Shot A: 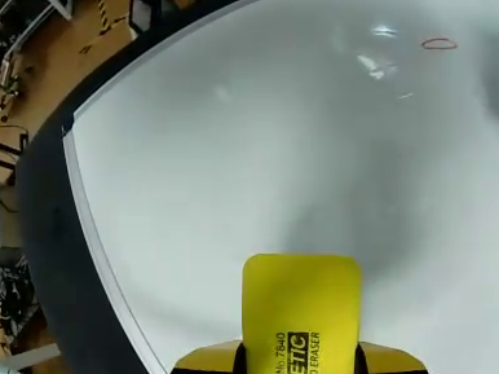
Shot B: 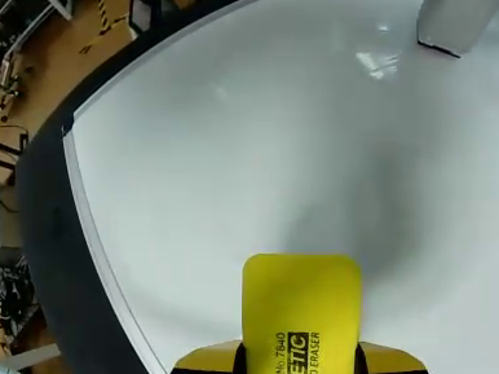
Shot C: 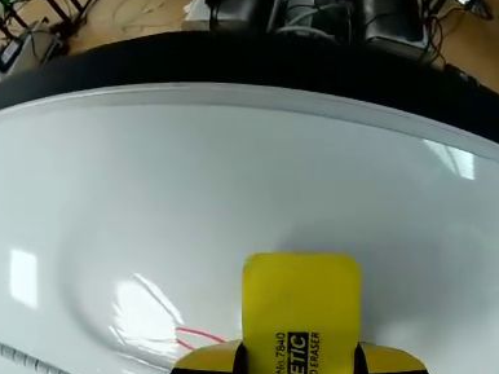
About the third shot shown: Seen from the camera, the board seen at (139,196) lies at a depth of 159 millimeters.
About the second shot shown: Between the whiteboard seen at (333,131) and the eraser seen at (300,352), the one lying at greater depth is the whiteboard.
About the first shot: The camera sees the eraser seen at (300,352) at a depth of 84 millimeters.
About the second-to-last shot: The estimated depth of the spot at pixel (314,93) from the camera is 204 millimeters.
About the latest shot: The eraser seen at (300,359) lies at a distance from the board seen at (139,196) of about 128 millimeters.
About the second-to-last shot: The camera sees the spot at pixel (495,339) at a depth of 123 millimeters.
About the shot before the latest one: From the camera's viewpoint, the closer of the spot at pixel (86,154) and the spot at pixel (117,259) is the spot at pixel (117,259).
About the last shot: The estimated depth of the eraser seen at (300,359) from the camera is 83 millimeters.
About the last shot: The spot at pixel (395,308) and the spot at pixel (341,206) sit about 67 millimeters from each other.
